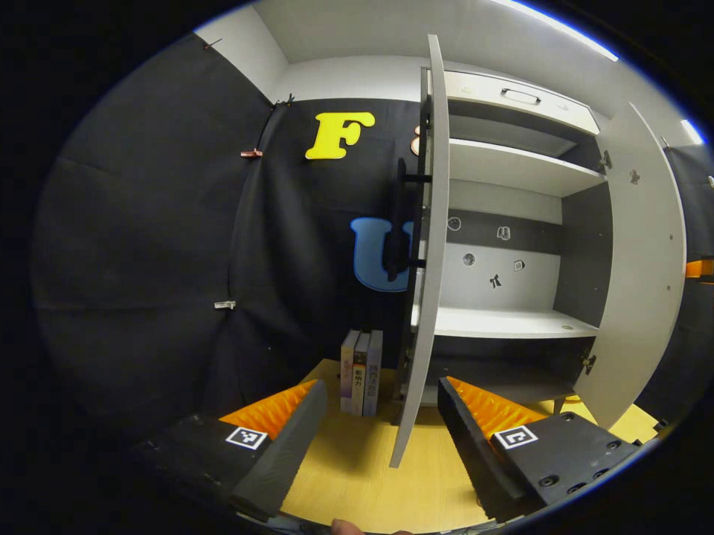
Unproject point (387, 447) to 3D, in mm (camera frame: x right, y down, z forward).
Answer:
(56, 487, 407)

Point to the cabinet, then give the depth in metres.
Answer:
(502, 223), 0.645 metres

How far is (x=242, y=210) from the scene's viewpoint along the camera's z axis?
0.887 meters

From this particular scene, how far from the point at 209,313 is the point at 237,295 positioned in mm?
164

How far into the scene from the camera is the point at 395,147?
0.897m

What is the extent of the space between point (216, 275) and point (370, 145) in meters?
0.877

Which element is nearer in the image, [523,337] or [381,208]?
[523,337]

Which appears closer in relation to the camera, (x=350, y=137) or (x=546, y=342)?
(x=546, y=342)

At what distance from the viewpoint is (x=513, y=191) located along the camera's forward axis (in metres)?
0.626

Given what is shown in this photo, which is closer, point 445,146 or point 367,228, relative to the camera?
point 445,146

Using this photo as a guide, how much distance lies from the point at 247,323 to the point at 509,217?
1.111 meters

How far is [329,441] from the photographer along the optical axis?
1.421ft

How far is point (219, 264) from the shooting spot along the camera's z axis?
819 mm

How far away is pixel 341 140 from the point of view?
92.4cm

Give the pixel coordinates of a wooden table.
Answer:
(361, 475)

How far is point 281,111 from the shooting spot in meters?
0.917

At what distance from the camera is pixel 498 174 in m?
0.553

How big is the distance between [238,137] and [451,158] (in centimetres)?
84.0

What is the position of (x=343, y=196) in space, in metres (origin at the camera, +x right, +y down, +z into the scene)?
(-0.057, -0.325, 0.923)
